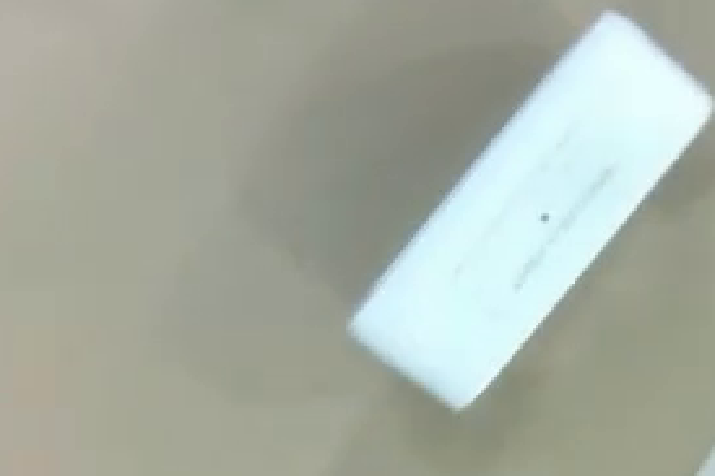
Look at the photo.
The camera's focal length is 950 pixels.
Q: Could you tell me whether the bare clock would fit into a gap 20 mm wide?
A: No.
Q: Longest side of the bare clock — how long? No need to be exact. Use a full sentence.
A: In real life, the bare clock is about 135 mm long.
